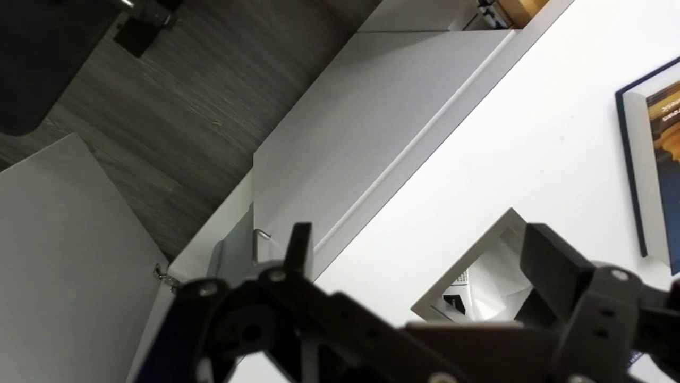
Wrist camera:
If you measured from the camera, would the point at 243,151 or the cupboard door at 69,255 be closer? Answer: the cupboard door at 69,255
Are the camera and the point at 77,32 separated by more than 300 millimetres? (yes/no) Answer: yes
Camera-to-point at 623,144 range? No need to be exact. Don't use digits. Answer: four hundred forty-four millimetres
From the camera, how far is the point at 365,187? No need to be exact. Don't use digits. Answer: four hundred seventy millimetres
